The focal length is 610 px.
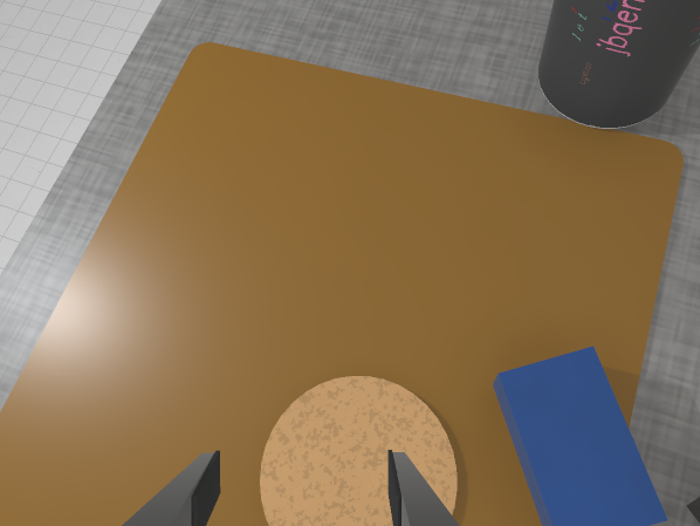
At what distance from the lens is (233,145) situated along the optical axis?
37.0cm

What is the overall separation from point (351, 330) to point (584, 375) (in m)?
0.115

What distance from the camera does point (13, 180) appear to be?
1.281 metres

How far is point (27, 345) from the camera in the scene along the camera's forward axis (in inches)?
13.56

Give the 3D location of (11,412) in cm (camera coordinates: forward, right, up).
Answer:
(32.9, -18.2, -8.0)

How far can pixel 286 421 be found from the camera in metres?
0.304

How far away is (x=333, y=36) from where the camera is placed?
1.283 feet

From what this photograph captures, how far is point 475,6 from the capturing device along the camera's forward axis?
15.13 inches

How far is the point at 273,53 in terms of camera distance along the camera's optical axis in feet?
1.289

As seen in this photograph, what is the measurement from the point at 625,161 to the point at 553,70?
63 mm

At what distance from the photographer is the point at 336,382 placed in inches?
12.10

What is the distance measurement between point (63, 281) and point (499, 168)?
258mm

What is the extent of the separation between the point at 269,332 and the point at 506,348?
0.122 m

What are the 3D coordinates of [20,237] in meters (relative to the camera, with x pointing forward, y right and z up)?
(1.230, -0.664, 0.052)
